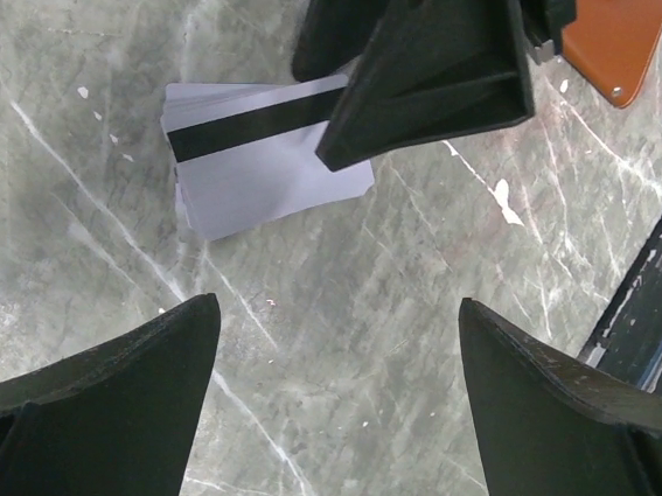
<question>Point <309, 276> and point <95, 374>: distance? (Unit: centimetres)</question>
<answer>~16.8 cm</answer>
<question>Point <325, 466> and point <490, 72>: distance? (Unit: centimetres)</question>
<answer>~21.2 cm</answer>
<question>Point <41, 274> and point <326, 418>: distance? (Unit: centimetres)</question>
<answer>~15.1 cm</answer>
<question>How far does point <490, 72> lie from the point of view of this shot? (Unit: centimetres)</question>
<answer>~16.6 cm</answer>
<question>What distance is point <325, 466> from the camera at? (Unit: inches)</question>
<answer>~10.6 in</answer>
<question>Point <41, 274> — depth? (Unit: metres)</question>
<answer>~0.208 m</answer>
